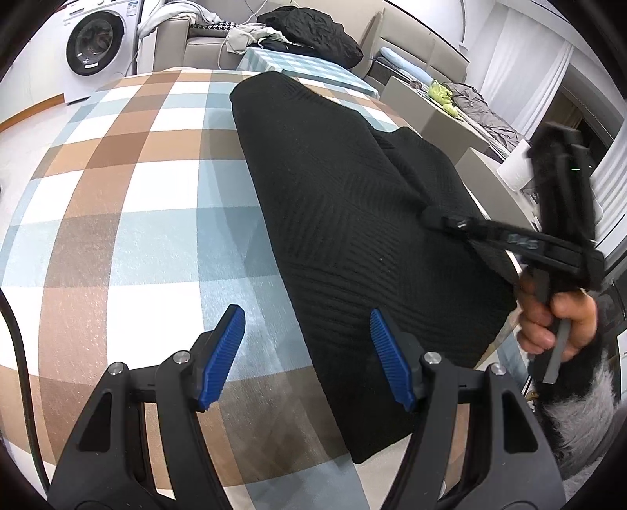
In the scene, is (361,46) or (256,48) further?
(361,46)

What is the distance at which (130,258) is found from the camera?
141 mm

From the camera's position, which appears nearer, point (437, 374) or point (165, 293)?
point (437, 374)

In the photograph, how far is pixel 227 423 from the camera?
10.5cm

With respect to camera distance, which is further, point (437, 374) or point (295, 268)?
point (295, 268)

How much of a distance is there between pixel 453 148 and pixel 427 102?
10.19 inches

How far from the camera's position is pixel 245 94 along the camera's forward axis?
0.24m

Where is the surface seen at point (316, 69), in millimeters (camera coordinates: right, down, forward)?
(67, -983, 1087)

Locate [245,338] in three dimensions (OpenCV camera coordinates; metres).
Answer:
(-0.037, 0.058, 0.141)

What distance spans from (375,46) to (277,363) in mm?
3239

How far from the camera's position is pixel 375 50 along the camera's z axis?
210.4 cm

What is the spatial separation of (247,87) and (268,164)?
15.8 centimetres

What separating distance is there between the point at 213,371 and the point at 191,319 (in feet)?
0.24

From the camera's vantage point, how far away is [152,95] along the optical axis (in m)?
0.28

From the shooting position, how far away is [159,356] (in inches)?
4.50

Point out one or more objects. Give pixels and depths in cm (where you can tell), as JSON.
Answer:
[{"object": "washing machine", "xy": [93, 42]}, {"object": "black knit garment", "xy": [352, 219]}, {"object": "checked tablecloth", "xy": [129, 219], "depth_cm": 15.8}]

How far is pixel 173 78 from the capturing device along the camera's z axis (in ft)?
1.13

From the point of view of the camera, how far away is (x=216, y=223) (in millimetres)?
184
